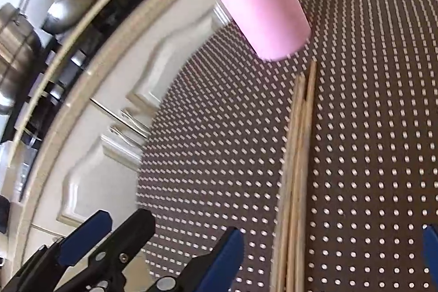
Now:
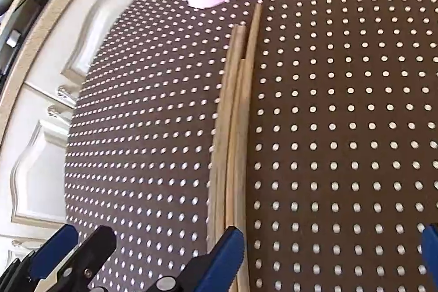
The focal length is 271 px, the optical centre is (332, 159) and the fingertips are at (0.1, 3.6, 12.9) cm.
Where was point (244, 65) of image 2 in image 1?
[306, 106]
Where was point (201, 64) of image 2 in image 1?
[271, 101]
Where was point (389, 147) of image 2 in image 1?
[415, 170]
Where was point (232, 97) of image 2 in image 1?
[298, 126]
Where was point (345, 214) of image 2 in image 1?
[383, 215]
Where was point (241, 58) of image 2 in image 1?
[303, 100]
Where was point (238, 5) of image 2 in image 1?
[297, 59]
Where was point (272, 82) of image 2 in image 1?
[325, 117]
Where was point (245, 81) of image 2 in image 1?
[307, 116]
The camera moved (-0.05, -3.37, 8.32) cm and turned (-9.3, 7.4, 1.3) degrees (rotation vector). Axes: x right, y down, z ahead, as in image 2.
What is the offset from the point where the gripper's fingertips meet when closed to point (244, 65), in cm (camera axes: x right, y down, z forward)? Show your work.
Match in image 1: (306, 106)
Lens distortion: too large to triangulate
Depth ≈ 19.4 cm
Right of the camera ≈ -6.9 cm
Down from the camera ≈ -7.3 cm
Offset = (right, down, depth) − fingertips = (-6.9, -7.3, 19.4) − (0.1, 3.6, 12.9) = (-7.0, -10.9, 6.5) cm
Is that point where the fingertips would close? no
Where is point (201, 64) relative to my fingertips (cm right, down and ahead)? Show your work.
Match in image 1: (271, 101)
Lens distortion: too large to triangulate
Depth ≈ 20.9 cm
Right of the camera ≈ -11.7 cm
Down from the camera ≈ -8.5 cm
Offset = (right, down, depth) − fingertips = (-11.7, -8.5, 20.9) − (0.1, 3.6, 12.9) = (-11.8, -12.1, 8.0) cm
Is that point where the fingertips would close? no
